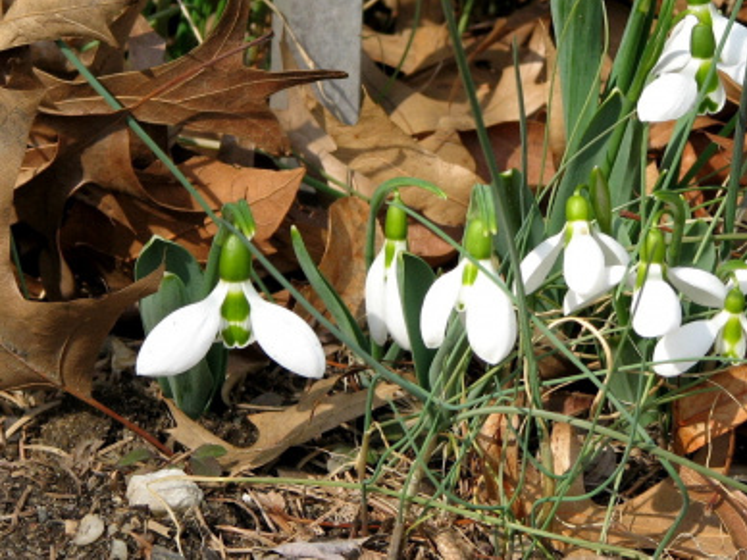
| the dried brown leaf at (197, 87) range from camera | 553 millimetres. |
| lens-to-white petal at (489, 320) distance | 455 millimetres. |
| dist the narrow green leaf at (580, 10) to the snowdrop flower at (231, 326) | 137 millimetres. |
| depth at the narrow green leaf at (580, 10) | 524 millimetres. |
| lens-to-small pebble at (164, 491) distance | 498 millimetres. |
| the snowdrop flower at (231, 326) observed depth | 472 millimetres. |
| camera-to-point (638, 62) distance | 509 millimetres. |
